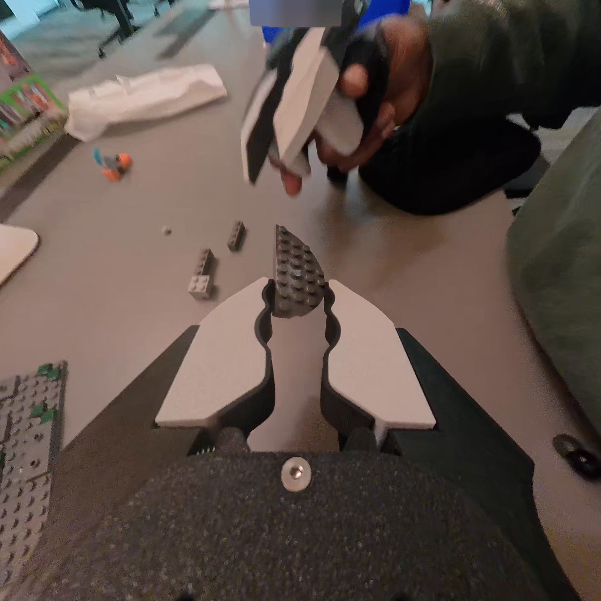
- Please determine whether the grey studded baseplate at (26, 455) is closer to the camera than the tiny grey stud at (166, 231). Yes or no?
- yes
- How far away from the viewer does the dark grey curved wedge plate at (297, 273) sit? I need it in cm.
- 13.4 cm
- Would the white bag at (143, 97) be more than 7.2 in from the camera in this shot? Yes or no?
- yes
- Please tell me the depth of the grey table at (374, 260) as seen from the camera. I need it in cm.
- 22.9 cm
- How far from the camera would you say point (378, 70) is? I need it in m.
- 0.153 m
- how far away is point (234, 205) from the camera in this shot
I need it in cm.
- 28.3 cm
